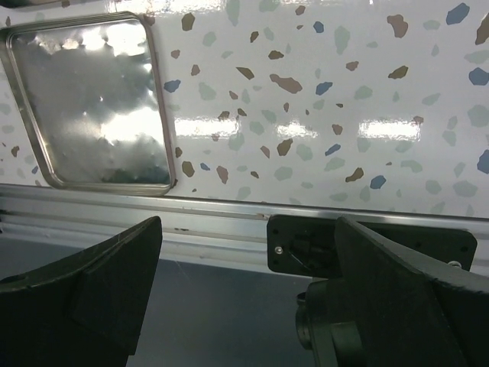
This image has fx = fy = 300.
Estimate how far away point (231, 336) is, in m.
0.42
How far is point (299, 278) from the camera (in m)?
0.35
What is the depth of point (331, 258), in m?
0.28
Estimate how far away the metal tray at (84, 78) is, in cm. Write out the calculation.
Physical size ≈ 19.0 cm
Edges: (71, 19), (102, 190)
Apparent size = √((102 - 71)² + (190 - 19)²) = 174 px
Distance from the camera = focal length × physical size / apparent size = 300 × 19.0 / 174 = 32.8 cm
